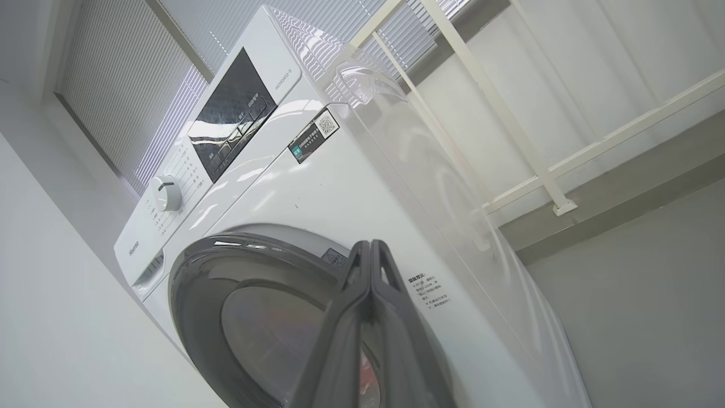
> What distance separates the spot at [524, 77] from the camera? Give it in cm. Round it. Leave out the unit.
98
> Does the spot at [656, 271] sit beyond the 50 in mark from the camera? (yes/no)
No
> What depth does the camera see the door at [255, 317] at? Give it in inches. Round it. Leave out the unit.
17
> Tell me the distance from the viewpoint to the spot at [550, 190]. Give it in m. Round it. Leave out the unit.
1.02
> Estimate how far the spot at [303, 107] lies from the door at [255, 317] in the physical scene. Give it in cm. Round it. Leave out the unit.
32
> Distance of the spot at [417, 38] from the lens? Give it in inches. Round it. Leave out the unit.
42
